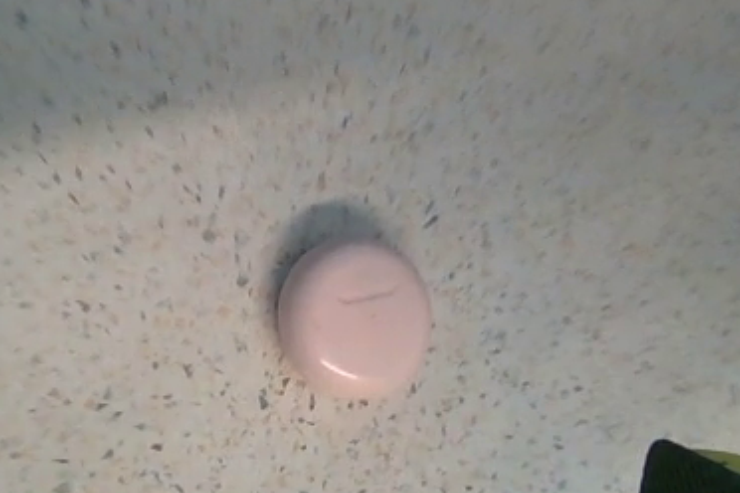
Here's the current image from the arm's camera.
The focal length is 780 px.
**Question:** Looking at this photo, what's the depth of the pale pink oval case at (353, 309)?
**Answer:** That's 0.229 metres.

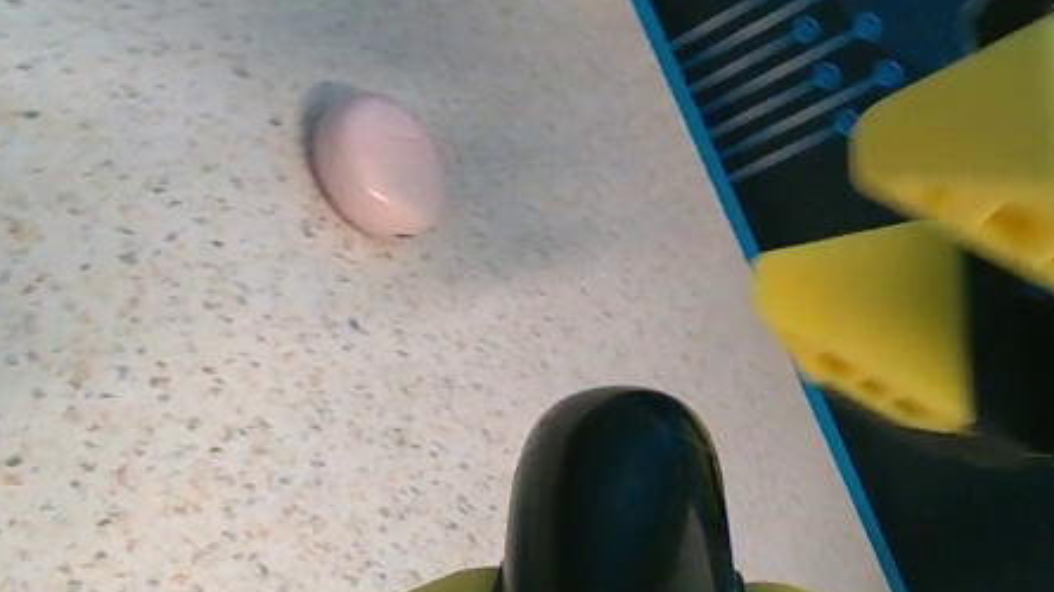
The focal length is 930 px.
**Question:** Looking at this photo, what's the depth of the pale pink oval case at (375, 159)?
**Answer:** That's 0.289 metres.

